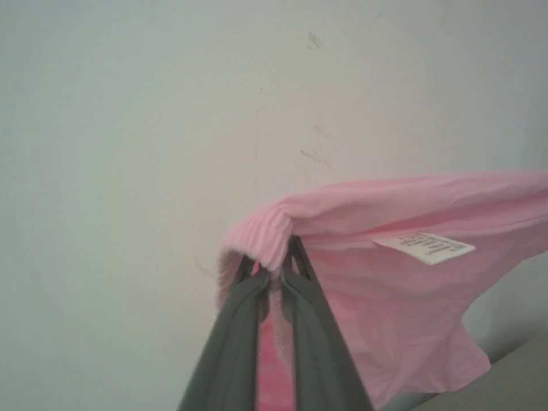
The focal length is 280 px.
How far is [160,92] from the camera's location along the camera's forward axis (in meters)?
0.209

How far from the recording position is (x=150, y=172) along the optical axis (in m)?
0.224

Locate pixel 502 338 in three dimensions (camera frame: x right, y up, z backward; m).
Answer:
(0.391, -0.230, -0.464)

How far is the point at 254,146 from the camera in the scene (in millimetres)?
240

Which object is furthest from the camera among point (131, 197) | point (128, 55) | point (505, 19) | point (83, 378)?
point (505, 19)

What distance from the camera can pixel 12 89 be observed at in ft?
0.602

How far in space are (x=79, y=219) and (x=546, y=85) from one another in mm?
516

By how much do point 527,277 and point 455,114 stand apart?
333 mm

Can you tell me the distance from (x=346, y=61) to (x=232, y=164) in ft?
0.441

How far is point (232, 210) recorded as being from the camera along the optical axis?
252mm

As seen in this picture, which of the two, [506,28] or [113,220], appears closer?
[113,220]

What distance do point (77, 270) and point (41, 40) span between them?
0.173 m

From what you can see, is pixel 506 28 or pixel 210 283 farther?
pixel 506 28

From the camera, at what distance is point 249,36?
215 millimetres

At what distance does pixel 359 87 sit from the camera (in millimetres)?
250

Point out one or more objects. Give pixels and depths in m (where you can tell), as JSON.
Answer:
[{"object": "shorts", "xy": [406, 297]}, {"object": "white label", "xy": [425, 248]}, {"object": "pale wall", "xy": [91, 143], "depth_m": 0.207}]

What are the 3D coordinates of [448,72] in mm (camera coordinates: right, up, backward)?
(175, 133, -271)

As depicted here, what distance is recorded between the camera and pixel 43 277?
0.226 metres
